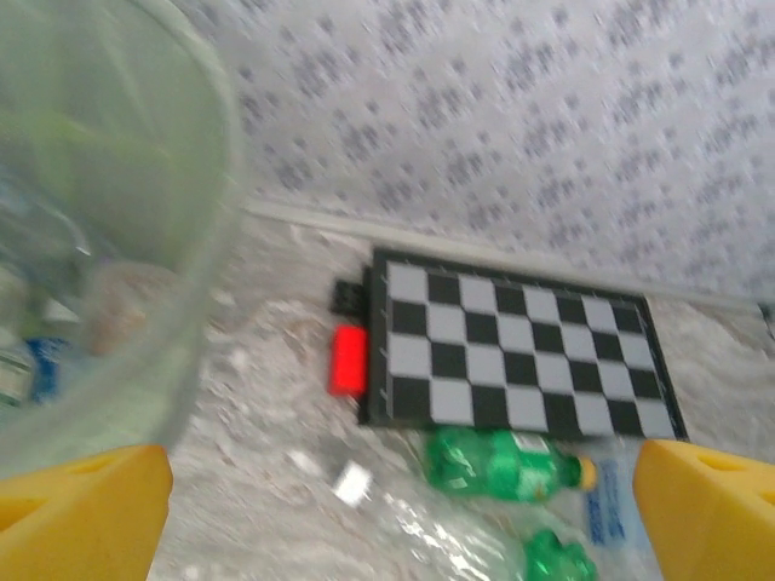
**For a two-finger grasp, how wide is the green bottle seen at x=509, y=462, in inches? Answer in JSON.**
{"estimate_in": 2.3}

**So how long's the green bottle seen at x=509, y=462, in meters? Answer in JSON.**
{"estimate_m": 0.150}

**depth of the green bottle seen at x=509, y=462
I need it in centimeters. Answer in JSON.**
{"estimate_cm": 40.9}

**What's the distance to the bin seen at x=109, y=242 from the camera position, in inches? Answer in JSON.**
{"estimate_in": 15.0}

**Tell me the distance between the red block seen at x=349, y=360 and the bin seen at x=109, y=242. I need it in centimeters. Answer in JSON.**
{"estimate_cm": 22.2}

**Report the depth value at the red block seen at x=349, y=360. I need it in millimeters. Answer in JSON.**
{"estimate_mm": 438}

